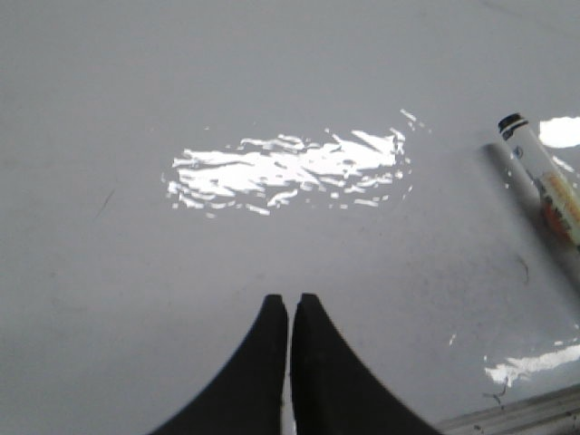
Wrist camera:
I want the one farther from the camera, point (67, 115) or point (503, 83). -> point (503, 83)
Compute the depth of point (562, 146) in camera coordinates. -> about 0.285 metres
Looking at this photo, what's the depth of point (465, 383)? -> about 0.211 metres
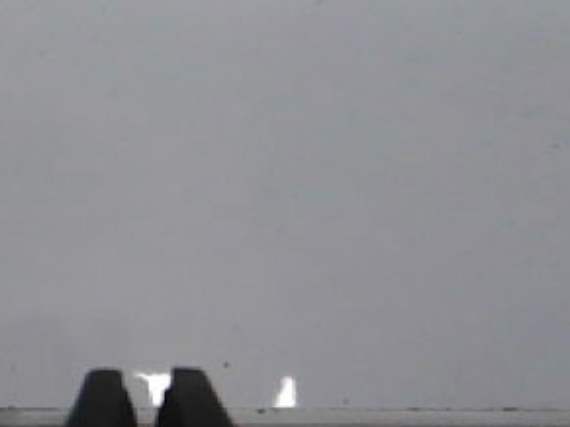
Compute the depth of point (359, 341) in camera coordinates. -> about 0.179 metres
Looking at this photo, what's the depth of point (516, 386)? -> about 0.185 metres
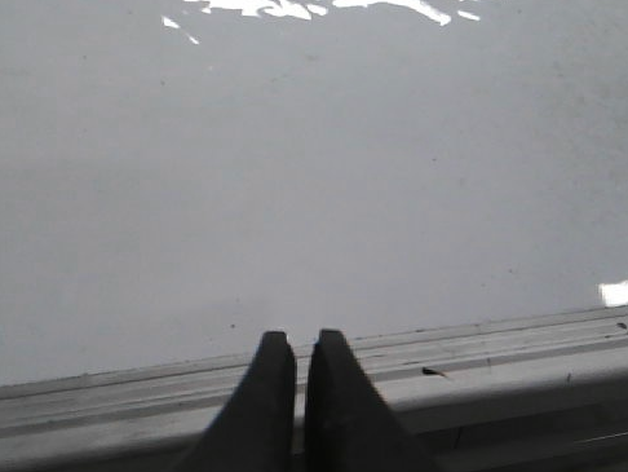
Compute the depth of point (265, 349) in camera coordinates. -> about 0.104 metres
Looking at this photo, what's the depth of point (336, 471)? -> about 0.078 metres
